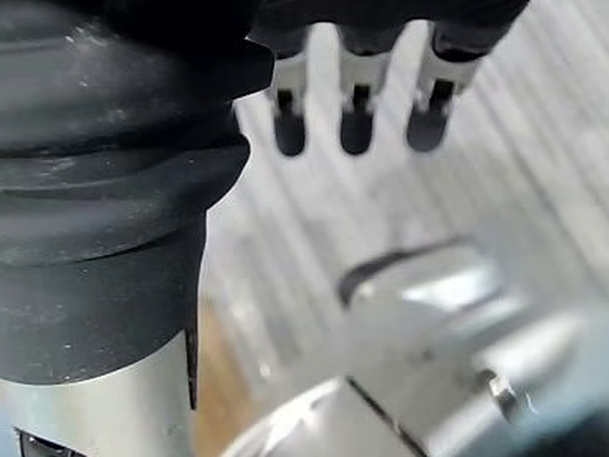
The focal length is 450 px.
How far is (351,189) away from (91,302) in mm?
515

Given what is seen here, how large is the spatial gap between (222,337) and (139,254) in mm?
574

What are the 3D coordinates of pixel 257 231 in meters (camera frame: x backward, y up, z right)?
(-0.602, -0.003, -0.063)

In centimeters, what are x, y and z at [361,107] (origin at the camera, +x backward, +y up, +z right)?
(-15.7, 4.2, 2.0)

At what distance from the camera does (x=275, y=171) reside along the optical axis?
23.30 inches

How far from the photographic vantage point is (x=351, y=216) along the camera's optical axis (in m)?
0.576

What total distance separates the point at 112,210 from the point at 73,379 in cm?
3.5

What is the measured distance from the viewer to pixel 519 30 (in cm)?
52.5

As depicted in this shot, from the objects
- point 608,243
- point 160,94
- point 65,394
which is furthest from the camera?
point 608,243

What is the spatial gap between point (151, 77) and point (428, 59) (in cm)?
10.3

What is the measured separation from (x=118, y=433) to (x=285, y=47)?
99 mm

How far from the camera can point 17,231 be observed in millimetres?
60

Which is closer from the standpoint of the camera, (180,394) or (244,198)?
(180,394)

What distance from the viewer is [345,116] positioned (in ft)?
0.539

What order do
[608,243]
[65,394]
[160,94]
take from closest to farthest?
[160,94]
[65,394]
[608,243]

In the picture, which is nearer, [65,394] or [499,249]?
[65,394]

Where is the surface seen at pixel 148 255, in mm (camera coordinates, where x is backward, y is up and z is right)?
(-72, -4, -25)

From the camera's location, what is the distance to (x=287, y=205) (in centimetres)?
59.2

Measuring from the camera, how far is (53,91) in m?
0.051

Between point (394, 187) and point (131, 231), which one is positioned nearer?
point (131, 231)

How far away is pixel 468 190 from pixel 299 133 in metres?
0.428

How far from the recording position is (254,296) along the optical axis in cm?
60.8

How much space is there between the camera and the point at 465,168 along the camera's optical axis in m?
0.546
